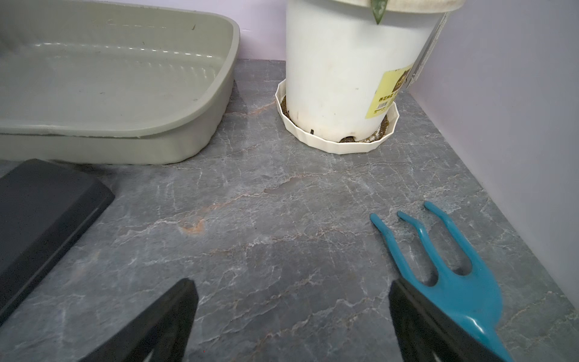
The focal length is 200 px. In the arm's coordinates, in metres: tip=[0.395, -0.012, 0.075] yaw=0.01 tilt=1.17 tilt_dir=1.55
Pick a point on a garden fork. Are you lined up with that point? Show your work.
Garden fork: at (465, 296)
Going straight down, the gripper lands at: (284, 315)
Offset right in the picture ≈ 0.132 m
Offset up in the picture ≈ 0.013 m
Picture right, in the arm's axes = (cos(yaw), sin(yaw)) = (cos(0.01), sin(0.01)) = (1.000, 0.010)
Picture up, in the arm's axes = (-sin(yaw), cos(yaw)) = (-0.010, 1.000)
Move = offset right · picture right + offset up · picture up = 0.132 · (1.000, 0.010) + 0.013 · (-0.010, 1.000) = (0.132, 0.014) m
New position = tip + move = (0.395, -0.012) + (0.132, 0.014) = (0.527, 0.002) m
Distance to move = √(0.132² + 0.014²) = 0.133 m
Lined up (within 0.02 m)? 0.133 ≥ 0.02, so no
